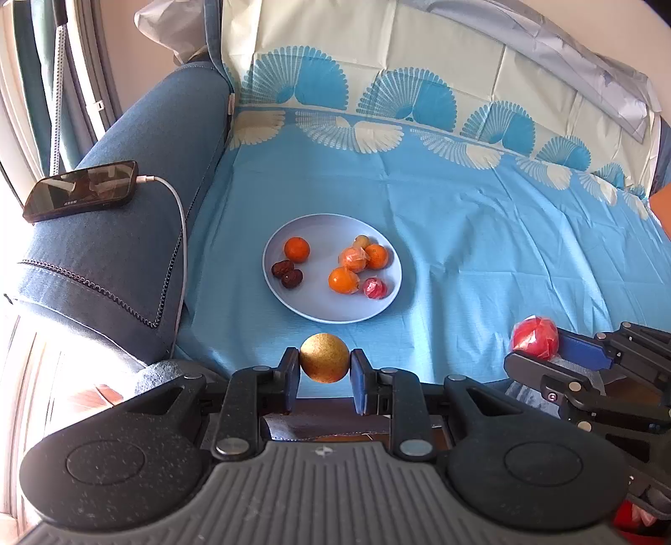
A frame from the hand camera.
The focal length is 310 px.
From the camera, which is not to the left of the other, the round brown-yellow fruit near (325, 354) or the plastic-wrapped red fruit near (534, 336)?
the plastic-wrapped red fruit
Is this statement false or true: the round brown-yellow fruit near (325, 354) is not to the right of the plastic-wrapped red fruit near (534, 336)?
true
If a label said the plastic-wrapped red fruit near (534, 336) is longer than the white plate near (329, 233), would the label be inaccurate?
yes
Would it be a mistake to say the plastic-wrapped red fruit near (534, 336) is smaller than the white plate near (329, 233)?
no
